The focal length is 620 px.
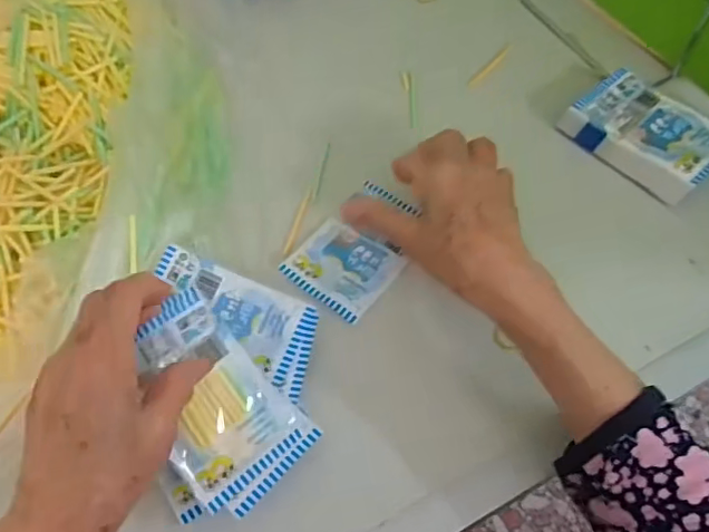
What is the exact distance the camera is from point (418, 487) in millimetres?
366

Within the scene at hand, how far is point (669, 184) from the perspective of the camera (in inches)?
17.70

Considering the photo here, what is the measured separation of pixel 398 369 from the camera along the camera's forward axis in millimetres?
397

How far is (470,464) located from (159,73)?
1.141ft

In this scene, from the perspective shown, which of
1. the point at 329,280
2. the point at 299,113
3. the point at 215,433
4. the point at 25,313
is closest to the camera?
the point at 215,433

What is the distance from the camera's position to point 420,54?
0.55 meters

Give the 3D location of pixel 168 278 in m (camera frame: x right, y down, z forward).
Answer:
(-0.119, 0.008, 0.394)

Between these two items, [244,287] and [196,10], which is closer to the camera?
[244,287]

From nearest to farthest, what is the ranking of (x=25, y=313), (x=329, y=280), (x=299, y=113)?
(x=25, y=313) < (x=329, y=280) < (x=299, y=113)

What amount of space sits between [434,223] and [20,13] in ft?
1.18

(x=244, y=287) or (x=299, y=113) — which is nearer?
(x=244, y=287)

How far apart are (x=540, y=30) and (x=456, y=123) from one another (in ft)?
0.42

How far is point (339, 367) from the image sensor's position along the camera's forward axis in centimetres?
40.3

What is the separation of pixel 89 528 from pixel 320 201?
27.8 cm

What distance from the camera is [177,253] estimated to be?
0.40 metres

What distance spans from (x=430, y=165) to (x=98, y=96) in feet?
0.86

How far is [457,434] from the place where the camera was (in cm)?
37.9

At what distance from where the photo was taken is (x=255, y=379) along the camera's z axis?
35.6cm

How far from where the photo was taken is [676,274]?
447 millimetres

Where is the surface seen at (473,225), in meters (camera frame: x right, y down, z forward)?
(0.065, -0.022, 0.348)

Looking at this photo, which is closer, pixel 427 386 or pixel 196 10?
pixel 427 386

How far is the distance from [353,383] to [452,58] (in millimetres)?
300

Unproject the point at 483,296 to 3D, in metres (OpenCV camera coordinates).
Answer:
(0.069, 0.016, 0.338)
